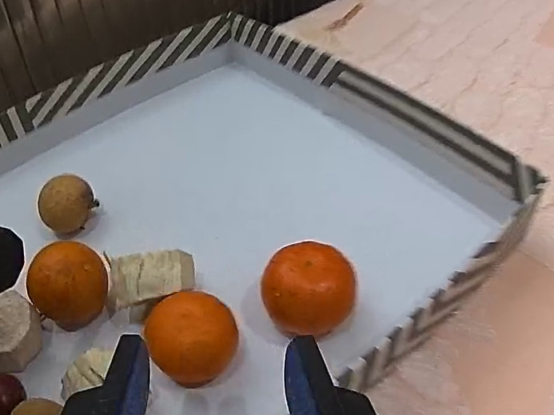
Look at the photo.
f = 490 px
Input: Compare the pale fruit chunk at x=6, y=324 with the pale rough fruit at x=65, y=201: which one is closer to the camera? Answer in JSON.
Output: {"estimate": "pale fruit chunk"}
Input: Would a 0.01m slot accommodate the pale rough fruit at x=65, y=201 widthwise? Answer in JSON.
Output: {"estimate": false}
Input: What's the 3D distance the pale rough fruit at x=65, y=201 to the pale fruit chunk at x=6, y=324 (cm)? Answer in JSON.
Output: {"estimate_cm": 6}
